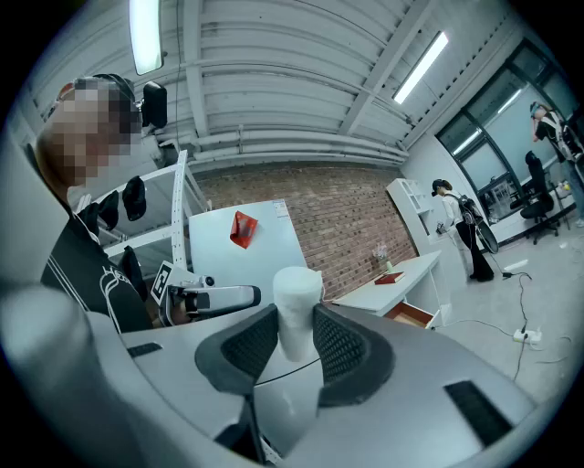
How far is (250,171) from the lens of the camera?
1.659 metres

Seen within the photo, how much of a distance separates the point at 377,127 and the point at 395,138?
848 millimetres

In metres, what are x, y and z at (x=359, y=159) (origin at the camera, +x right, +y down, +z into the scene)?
(1.320, -1.463, 2.307)

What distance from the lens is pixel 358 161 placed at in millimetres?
2333

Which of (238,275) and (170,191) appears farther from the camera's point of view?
(170,191)

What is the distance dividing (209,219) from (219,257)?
0.220 meters

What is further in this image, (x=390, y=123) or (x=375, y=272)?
(x=390, y=123)

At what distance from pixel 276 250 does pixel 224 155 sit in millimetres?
1410

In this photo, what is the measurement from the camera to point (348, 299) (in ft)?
3.920

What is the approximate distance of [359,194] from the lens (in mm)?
2001

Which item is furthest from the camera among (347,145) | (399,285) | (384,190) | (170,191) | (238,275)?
(384,190)

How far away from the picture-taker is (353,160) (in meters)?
2.288

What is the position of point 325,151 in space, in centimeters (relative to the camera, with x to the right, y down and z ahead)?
(51.3, -128.9, 189.3)

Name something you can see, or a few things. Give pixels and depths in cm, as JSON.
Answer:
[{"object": "small white cylinder", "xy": [297, 292], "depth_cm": 9.5}]

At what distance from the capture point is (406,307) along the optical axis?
0.828m

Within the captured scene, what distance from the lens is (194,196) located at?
3.196 feet

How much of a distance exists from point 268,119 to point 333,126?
43.79 inches

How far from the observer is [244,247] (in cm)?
66.1
